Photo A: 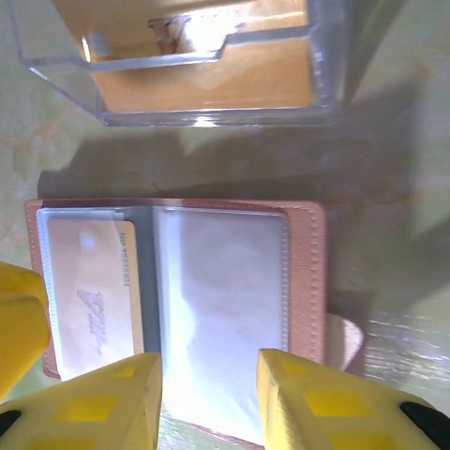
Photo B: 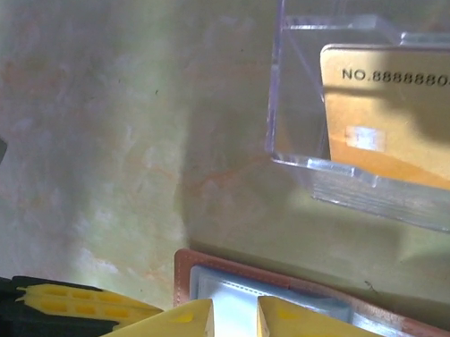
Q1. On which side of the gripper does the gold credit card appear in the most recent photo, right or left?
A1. Right.

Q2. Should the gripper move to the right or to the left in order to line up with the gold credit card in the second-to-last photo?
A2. Left.

